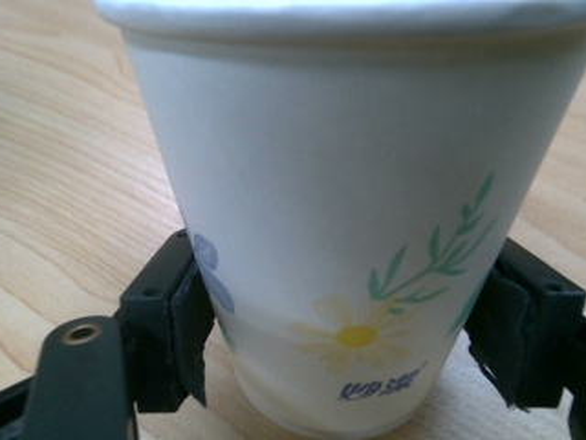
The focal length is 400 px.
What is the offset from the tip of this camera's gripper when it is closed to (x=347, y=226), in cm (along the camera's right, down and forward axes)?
(-0.4, -0.6, -6.6)

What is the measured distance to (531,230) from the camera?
0.14 metres

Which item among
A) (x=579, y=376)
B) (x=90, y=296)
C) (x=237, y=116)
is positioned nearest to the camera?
(x=237, y=116)

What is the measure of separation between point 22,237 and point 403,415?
142 millimetres

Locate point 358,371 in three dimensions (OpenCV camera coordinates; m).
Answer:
(0.011, 0.025, 0.064)

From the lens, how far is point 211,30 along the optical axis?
0.115 feet

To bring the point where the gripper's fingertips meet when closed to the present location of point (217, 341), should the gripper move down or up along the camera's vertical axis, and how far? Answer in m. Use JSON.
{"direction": "down", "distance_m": 0.030}

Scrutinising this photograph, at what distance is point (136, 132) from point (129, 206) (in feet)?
0.13

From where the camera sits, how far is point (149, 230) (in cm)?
14.6

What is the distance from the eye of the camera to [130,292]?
0.224ft

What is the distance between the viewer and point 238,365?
0.08 m

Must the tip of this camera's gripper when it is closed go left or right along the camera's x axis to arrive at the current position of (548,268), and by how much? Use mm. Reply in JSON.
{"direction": "right", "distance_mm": 37}

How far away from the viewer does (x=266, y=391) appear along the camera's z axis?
78mm

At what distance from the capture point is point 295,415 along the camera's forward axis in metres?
0.08

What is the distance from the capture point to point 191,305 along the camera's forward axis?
75 millimetres

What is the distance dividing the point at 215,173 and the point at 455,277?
3.6 cm

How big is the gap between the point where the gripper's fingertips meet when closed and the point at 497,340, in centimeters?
4.9

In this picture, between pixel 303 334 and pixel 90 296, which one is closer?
pixel 303 334

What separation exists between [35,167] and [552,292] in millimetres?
184

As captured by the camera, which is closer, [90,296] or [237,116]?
[237,116]

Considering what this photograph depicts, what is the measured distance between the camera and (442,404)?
10.9cm

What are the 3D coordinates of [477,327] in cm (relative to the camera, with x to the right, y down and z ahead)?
(4.0, 2.3, 8.5)

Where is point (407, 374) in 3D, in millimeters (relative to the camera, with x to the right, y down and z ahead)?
(20, 27, 69)

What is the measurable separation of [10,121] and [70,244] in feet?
0.27

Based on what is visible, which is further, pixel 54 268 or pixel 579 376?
pixel 54 268

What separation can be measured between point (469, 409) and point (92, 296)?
120 mm

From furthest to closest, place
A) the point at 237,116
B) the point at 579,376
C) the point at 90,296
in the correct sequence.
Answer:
the point at 90,296
the point at 579,376
the point at 237,116
